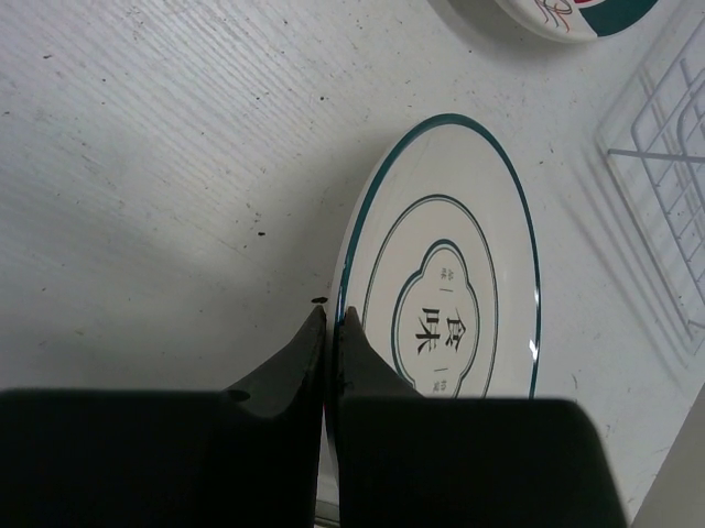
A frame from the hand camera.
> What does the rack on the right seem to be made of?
It seems to be made of thin wire with a white coating.
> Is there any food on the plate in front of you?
No, it's empty.
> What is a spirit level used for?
It is used to check whether a surface is perfectly horizontal or vertical.
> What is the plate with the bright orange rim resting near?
The plate's rim is teal rather than orange, and it's near a white wire rack.
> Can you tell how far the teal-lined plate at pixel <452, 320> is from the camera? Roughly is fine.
0.22 m
